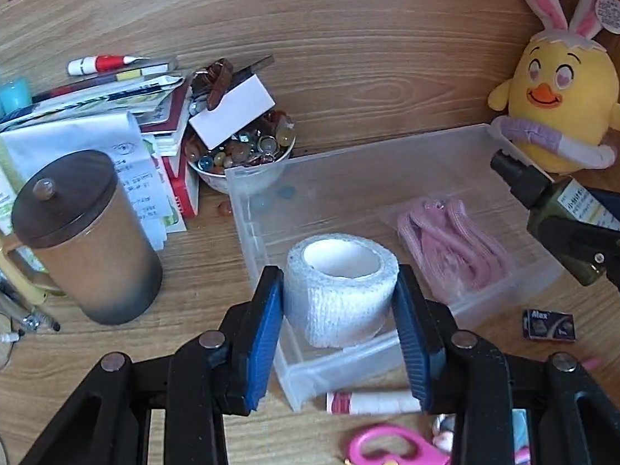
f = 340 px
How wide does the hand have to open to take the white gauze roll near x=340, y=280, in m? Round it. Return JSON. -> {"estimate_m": 0.03}
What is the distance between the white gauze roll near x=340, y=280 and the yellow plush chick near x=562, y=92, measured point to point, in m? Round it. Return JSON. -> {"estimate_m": 0.35}
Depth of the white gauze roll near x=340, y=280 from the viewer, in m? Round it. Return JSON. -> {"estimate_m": 0.10}
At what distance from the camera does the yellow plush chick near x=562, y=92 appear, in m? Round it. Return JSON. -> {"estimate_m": 0.31}
